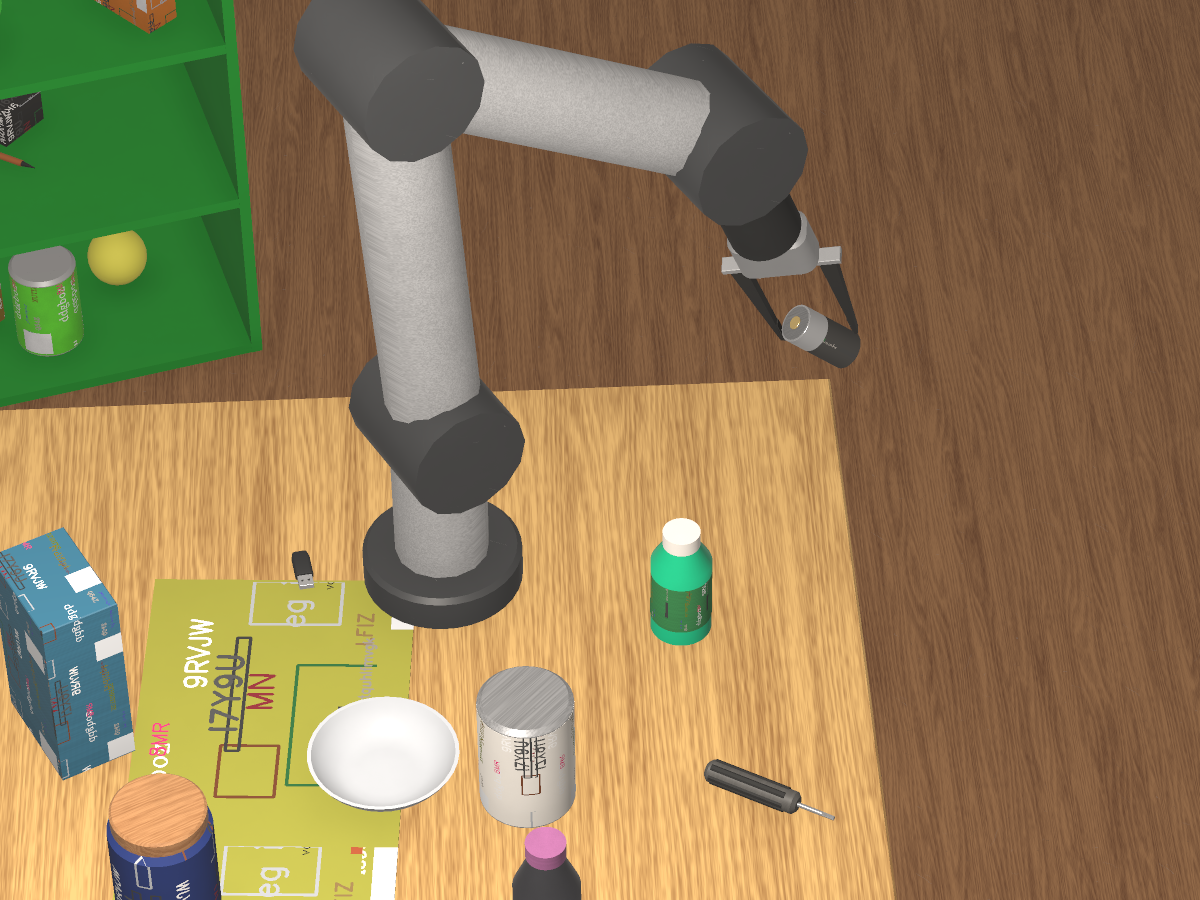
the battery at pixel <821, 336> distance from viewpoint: 11.5 feet
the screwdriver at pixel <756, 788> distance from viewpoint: 10.7 feet
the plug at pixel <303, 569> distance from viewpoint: 11.3 feet
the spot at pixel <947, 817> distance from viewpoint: 13.9 feet
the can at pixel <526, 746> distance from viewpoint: 10.4 feet
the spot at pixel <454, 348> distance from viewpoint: 10.6 feet
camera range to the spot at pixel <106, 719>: 10.7 feet
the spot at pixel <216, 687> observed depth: 11.0 feet
